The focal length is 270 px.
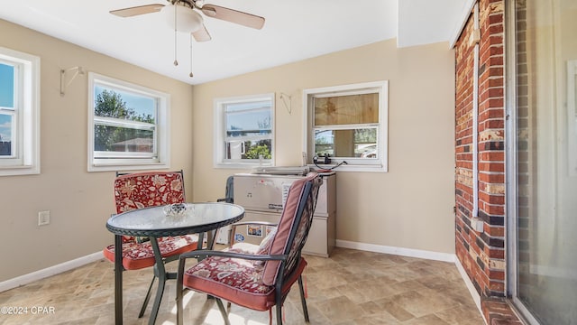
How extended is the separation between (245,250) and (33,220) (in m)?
2.11

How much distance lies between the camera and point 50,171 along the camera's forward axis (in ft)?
8.47

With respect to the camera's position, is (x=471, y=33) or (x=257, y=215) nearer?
(x=471, y=33)

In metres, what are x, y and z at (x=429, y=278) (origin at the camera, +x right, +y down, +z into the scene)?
(1.31, 1.08, 2.52)

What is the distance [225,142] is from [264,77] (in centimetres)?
118

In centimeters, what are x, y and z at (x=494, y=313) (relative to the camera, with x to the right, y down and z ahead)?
(125, 92, 164)

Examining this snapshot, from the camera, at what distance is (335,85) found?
3.43 metres

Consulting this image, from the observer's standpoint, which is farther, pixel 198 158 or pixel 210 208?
pixel 198 158

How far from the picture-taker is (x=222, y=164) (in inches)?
164

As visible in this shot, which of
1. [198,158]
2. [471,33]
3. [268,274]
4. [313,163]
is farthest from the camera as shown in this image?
[198,158]

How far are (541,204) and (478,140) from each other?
0.73 meters

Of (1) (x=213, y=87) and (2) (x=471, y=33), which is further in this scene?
(1) (x=213, y=87)

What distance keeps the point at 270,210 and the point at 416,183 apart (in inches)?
67.4

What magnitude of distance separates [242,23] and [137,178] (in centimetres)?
164

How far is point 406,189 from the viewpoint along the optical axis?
10.2 ft

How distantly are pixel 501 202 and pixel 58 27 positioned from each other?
3786mm

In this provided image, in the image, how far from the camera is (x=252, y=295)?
1.36m

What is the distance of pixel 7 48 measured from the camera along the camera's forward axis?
230cm

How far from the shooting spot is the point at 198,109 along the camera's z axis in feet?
14.1

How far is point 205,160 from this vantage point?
4.26 meters

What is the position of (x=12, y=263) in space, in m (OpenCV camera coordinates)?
(-2.39, 0.87, 2.34)

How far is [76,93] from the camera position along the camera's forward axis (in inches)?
109

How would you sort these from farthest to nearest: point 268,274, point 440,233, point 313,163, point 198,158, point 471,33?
point 198,158, point 313,163, point 440,233, point 471,33, point 268,274
